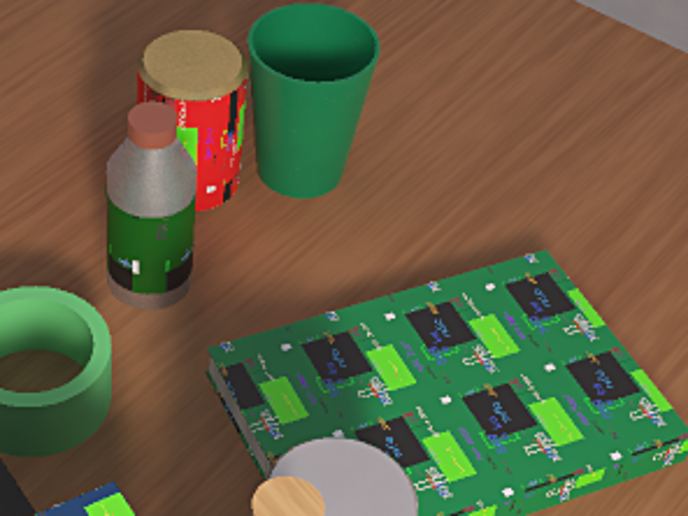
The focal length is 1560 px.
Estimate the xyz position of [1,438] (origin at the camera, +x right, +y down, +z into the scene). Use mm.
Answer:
(-205, 108, 917)

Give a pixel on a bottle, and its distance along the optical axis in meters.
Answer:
(149, 212), 0.959 meters

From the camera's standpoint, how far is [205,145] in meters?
1.042

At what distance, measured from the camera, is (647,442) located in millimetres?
958

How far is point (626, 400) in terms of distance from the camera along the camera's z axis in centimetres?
98.0

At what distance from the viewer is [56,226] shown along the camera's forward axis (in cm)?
106.7

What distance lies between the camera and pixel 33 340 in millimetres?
981

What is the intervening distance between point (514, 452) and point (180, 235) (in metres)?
0.245

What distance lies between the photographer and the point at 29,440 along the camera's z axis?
91.6 centimetres

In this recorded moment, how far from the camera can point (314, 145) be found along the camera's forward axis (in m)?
1.068

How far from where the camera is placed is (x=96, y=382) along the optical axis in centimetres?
91.6

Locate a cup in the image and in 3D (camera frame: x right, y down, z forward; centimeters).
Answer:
(307,112), at (-2.4, -9.7, 104.2)

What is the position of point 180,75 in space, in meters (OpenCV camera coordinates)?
(-0.108, -0.120, 1.022)
